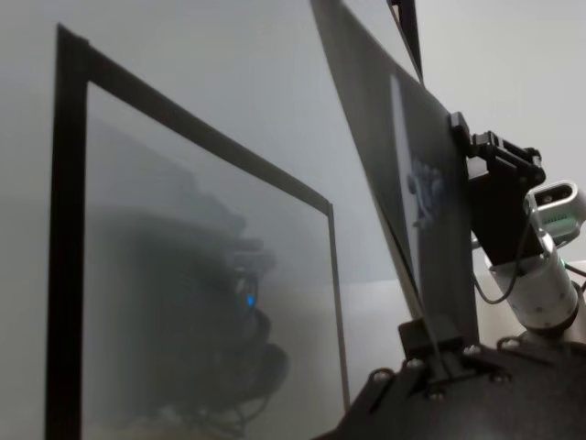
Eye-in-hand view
Who is nearer to the camera, the spot at (302, 115) or the spot at (265, 195)?
Answer: the spot at (265, 195)
Estimate, in the real 3D scene, the distance from the spot at (44, 237) to the spot at (411, 32). (in centimeters) Round it.
Answer: about 168 centimetres
the depth at the spot at (107, 322), in centimeters? Round it.
Answer: about 21 centimetres
